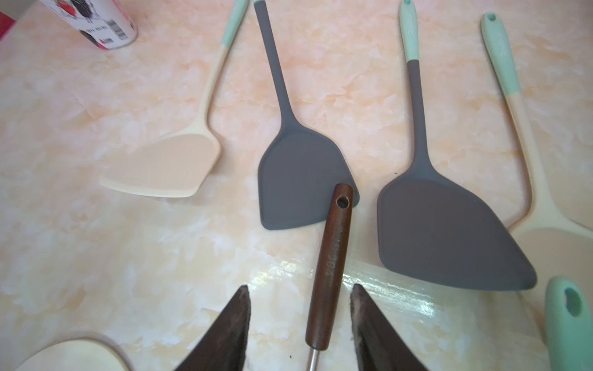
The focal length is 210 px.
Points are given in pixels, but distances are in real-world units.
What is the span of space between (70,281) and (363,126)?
32.3 cm

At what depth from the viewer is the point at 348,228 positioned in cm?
16.7

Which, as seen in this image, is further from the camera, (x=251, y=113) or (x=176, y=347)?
(x=251, y=113)

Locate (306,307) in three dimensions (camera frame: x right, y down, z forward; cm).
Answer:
(0.7, 9.9, 17.2)

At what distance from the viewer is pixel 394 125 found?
0.220m

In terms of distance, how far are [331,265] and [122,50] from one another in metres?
0.397

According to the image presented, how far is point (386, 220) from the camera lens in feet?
0.546

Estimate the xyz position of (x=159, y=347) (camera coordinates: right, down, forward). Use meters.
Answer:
(-0.115, 0.131, 0.173)

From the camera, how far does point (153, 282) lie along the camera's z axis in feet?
0.626

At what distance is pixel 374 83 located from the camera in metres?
0.240

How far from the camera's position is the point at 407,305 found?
6.51 inches

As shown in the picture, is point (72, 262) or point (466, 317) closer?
point (466, 317)

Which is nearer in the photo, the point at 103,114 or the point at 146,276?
the point at 146,276

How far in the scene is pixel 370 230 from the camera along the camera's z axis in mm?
187

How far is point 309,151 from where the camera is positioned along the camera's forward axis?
214 millimetres

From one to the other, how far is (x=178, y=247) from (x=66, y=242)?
0.403ft

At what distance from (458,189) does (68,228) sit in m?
0.382
